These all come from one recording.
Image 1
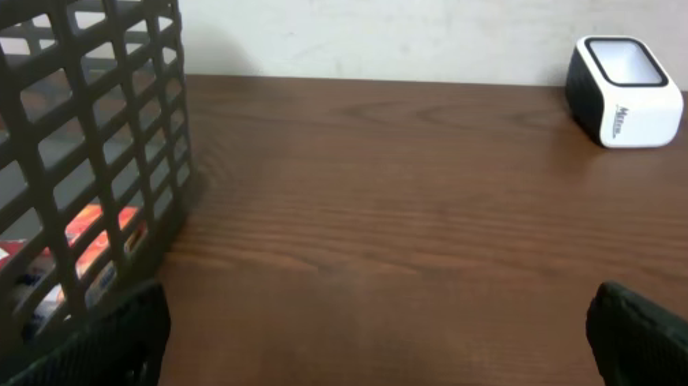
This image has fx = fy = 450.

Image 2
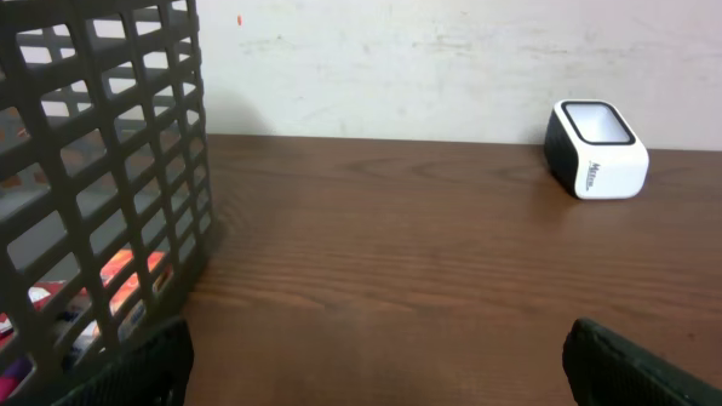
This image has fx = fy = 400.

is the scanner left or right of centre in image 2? right
